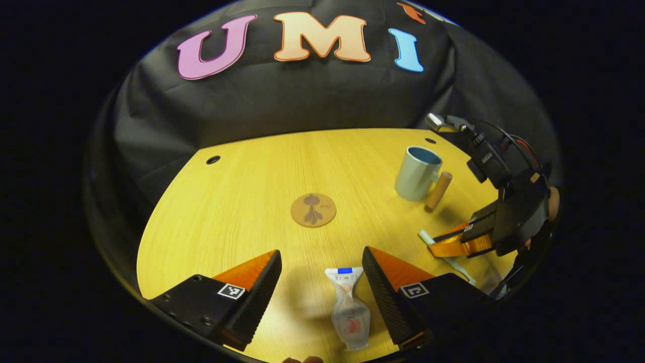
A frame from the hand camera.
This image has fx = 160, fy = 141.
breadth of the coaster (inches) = 3
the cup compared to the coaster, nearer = cup
